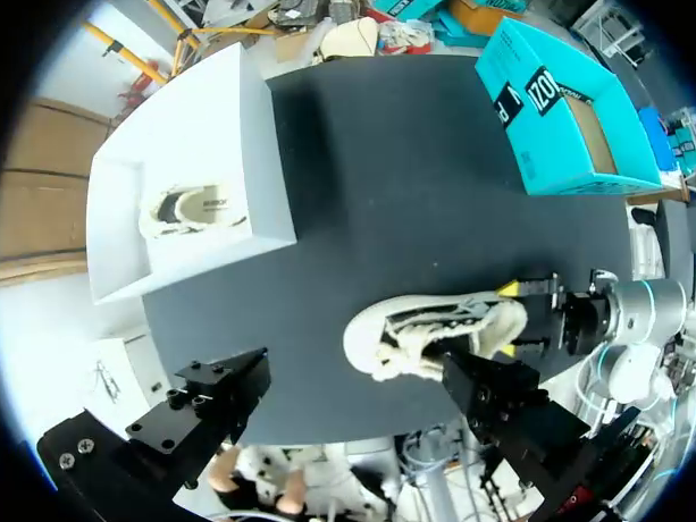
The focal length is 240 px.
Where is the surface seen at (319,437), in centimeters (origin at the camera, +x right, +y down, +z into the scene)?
(-5.5, 32.4, 35.3)

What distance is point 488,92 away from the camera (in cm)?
30.4

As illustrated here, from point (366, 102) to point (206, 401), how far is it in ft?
1.344

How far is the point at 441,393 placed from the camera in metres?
0.333

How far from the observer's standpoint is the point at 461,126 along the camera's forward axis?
31.6 cm

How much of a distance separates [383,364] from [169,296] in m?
0.401

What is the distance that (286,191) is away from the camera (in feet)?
1.116

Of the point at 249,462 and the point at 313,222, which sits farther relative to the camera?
the point at 249,462

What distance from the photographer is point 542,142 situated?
0.760 feet

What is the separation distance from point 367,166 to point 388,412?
39.4 cm

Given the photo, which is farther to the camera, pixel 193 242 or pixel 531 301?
pixel 193 242

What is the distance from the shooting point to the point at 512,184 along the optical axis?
0.312 meters

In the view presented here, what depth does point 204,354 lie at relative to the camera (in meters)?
0.363

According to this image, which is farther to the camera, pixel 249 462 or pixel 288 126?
pixel 249 462

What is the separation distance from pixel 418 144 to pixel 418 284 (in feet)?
0.691

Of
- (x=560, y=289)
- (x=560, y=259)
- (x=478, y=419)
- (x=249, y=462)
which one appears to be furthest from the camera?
(x=249, y=462)

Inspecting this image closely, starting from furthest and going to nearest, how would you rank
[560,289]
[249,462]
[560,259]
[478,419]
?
1. [249,462]
2. [560,259]
3. [560,289]
4. [478,419]

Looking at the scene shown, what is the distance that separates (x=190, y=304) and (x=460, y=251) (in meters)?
0.460

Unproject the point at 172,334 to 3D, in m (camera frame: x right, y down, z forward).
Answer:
(-0.353, 0.141, 0.368)

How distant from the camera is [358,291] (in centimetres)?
33.8

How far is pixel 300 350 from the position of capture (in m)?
0.347

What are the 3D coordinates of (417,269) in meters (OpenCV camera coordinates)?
(0.098, 0.012, 0.331)

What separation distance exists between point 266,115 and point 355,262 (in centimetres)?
25.8
